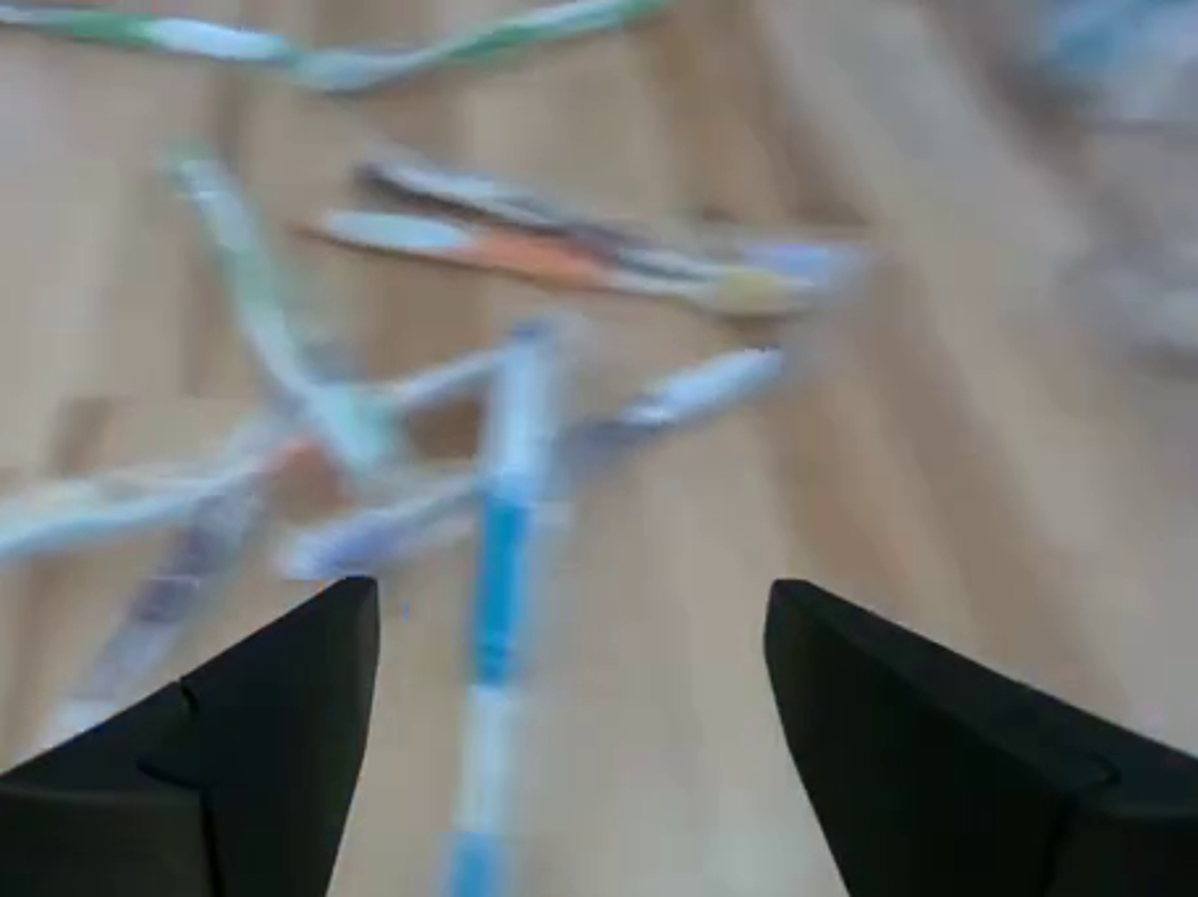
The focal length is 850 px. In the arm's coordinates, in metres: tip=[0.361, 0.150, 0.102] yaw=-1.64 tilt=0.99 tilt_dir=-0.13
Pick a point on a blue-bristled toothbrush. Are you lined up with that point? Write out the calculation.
Blue-bristled toothbrush: at (520, 441)
Going straight down, the gripper lands at: (496, 831)
Error right in the picture ≈ 0.005 m
Error up in the picture ≈ 0.101 m
Picture right, in the arm's axes = (cos(yaw), sin(yaw)) = (cos(-1.64), sin(-1.64)) = (-0.069, -0.998)
Picture up, in the arm's axes = (-sin(yaw), cos(yaw)) = (0.998, -0.069)
Move = error right × picture right + error up × picture up = 0.005 × (-0.069, -0.998) + 0.101 × (0.998, -0.069) = (0.100, -0.012) m
Target = tip + move = (0.361, 0.150) + (0.100, -0.012) = (0.461, 0.138) m
Distance to move = √(0.100² + (-0.012)²) = 0.101 m
Lined up (within 0.02 m)? 0.101 ≥ 0.02, so no
